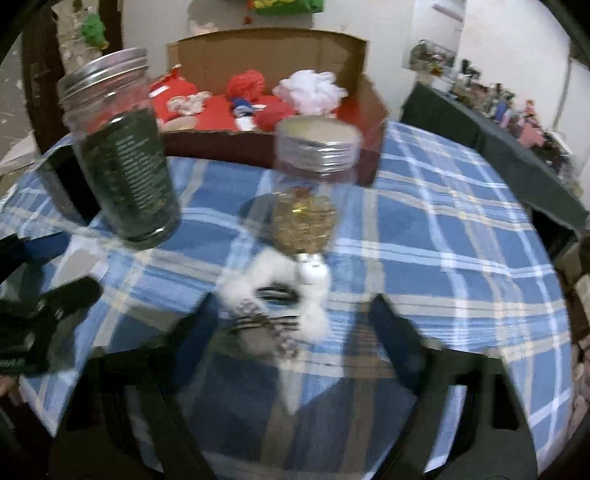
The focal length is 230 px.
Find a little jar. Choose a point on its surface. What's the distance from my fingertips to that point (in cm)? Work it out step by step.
Where the fingertips would meet: pixel (294, 298), depth ≈ 12.9 cm
Little jar: pixel (318, 150), depth ≈ 9.1 cm
Ahead = object depth − fingertip depth = 9.1 − 12.9 = -3.8 cm
Right of the fingertips ≈ 1.0 cm
Down from the fingertips ≈ -7.2 cm
Distance = √(ahead² + right² + down²) = √((-3.8)² + 1.0² + (-7.2)²) = 8.2 cm
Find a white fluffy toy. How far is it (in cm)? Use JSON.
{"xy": [263, 332], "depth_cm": 10.1}
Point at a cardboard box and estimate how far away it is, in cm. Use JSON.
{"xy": [210, 59], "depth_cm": 32.0}
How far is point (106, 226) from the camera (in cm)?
14.8
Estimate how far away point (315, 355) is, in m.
0.104
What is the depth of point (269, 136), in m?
0.168
